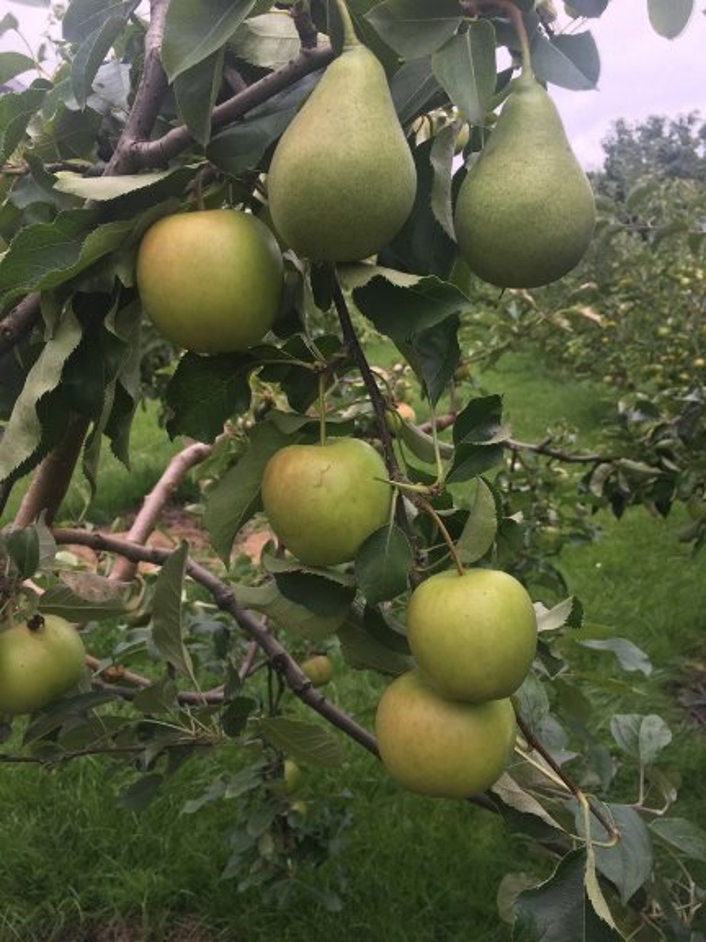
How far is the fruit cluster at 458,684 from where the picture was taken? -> 655 millimeters
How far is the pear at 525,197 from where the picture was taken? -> 649 millimeters
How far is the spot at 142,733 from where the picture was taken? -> 1011 millimeters
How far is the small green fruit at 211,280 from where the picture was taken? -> 647 millimeters
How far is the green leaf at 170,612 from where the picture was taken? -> 870 millimeters
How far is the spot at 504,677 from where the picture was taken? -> 653 millimeters
